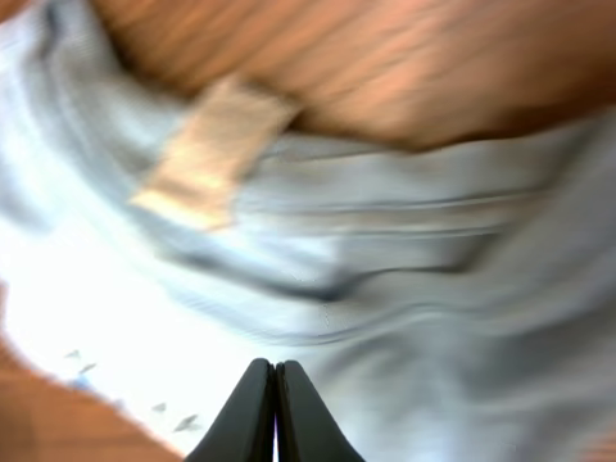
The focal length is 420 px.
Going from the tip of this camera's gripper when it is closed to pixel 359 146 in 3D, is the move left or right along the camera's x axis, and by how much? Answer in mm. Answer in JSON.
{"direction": "right", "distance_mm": 25}

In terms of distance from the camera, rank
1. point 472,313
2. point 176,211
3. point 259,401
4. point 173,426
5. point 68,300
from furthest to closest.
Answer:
point 173,426 → point 68,300 → point 176,211 → point 472,313 → point 259,401

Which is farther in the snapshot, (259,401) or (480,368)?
(480,368)

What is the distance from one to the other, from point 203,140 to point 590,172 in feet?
0.406

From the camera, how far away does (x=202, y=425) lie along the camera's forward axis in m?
0.234

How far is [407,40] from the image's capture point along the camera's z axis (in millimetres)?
121

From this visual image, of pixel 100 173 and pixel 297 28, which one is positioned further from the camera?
pixel 100 173

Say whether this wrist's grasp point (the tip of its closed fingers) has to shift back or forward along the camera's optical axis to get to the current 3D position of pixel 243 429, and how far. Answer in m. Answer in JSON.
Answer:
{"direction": "back", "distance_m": 0.033}

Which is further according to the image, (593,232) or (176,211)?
(176,211)

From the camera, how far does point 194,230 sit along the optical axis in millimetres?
173

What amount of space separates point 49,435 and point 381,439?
0.299 metres

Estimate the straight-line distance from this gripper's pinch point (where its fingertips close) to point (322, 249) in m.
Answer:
0.069

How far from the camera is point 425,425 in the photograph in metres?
0.174

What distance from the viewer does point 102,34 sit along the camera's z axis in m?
0.154

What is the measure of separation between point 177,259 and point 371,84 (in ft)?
0.366

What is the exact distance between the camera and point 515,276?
0.137m

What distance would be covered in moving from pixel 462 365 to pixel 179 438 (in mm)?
182

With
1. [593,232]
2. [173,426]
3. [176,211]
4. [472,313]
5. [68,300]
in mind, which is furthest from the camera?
[173,426]

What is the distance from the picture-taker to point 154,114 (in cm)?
15.9

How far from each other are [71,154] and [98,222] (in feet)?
0.109

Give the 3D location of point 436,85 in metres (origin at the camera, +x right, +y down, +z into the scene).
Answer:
(0.037, -0.042, 0.124)

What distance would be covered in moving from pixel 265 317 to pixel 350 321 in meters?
0.037

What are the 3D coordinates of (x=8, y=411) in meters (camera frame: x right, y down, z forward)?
(-0.261, 0.158, 0.340)

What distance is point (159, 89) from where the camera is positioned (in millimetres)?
155

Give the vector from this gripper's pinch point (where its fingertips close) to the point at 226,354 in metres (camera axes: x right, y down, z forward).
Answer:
(-0.031, 0.025, 0.103)

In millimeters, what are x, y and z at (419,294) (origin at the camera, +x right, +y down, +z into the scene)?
(39, 23, 152)

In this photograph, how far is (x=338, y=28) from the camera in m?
0.126
